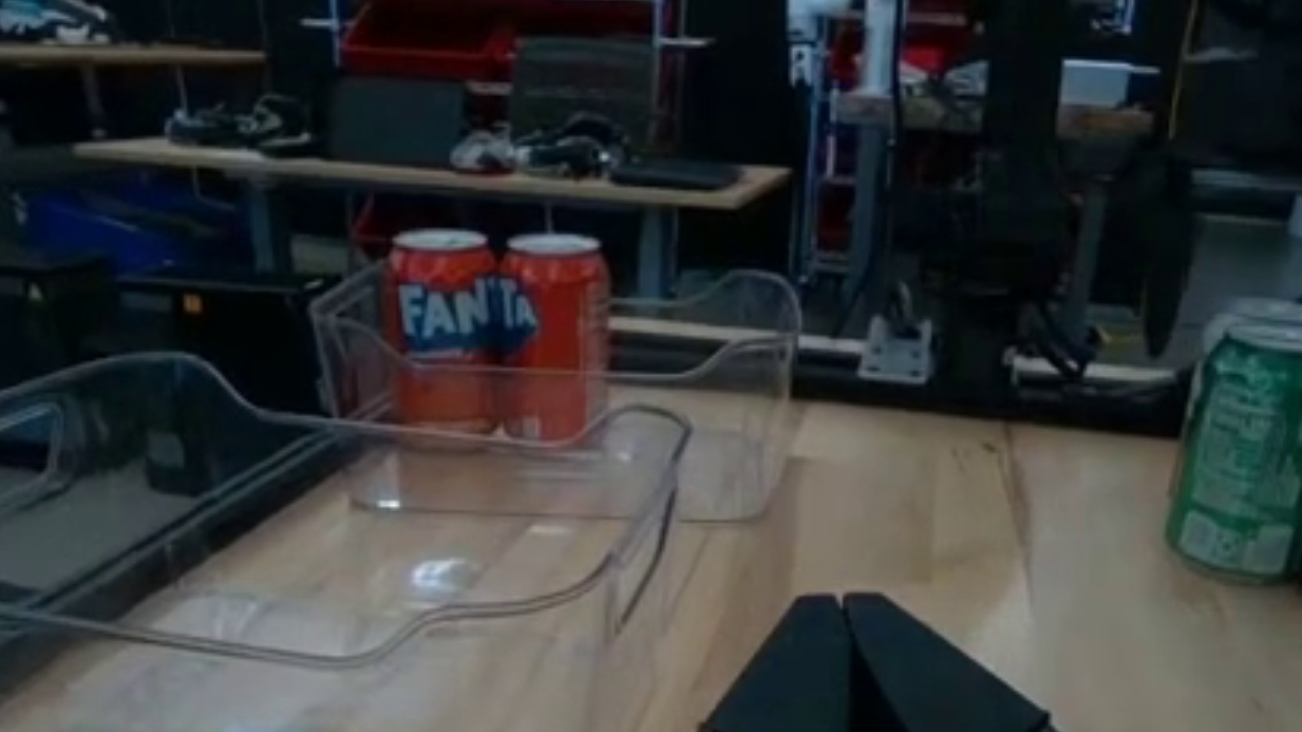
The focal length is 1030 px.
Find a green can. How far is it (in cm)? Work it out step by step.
Location: (1252, 451)
Edges: (1229, 574), (1278, 328)
Size in pixels = sqrt((1278 - 1229)^2 + (574 - 328)^2) = 251 px
True size ≈ 12.6 cm
Depth = focal length * true size / size in pixels = 1030 * 12.6 / 251 = 51.7 cm
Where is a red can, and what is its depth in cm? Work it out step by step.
Location: (555, 270)
Edges: (554, 236), (554, 438)
Size in pixels = 438 - 236 = 202 px
True size ≈ 12.1 cm
Depth = focal length * true size / size in pixels = 1030 * 12.1 / 202 = 61.7 cm
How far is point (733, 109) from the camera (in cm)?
369.8
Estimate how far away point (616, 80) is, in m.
3.34
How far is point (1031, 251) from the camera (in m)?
0.68
